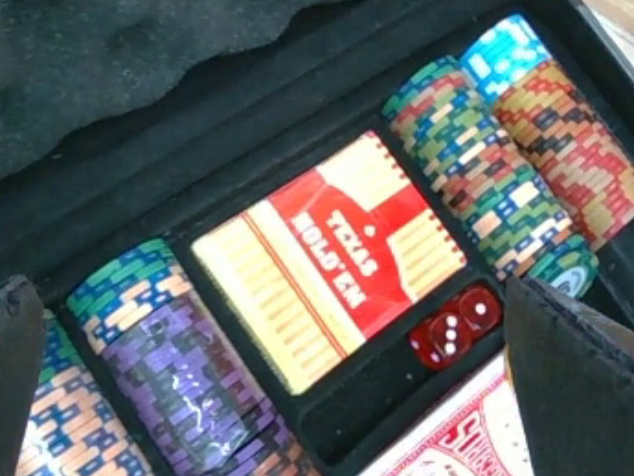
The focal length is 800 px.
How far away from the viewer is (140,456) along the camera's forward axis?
25.4 centimetres

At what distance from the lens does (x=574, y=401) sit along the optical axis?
0.12 m

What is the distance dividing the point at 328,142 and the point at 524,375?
190mm

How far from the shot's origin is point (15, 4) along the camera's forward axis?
222 millimetres

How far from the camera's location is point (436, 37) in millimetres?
327

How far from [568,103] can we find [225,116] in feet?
0.52

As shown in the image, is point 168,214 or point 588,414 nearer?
point 588,414

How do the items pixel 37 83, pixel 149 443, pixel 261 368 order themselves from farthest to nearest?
1. pixel 261 368
2. pixel 149 443
3. pixel 37 83

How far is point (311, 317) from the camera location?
0.29m

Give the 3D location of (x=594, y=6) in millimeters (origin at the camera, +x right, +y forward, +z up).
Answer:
(144, 416, 121)

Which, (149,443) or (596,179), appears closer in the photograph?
(149,443)

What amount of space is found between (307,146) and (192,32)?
63 millimetres

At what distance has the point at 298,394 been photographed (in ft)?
0.94

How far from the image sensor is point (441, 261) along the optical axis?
317 mm

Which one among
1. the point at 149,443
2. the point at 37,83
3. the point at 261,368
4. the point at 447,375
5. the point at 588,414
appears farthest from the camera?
the point at 447,375

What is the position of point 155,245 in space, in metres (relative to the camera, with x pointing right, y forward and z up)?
(-0.054, 0.263, -0.002)

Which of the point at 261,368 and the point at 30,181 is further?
the point at 261,368

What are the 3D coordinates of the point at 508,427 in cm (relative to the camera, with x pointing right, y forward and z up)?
(7.2, 30.9, -7.1)

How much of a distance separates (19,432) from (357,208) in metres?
0.19

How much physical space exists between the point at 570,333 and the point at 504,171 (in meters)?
0.21

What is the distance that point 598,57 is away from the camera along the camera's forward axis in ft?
1.17

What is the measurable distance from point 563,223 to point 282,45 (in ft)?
0.43

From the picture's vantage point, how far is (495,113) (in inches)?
13.63
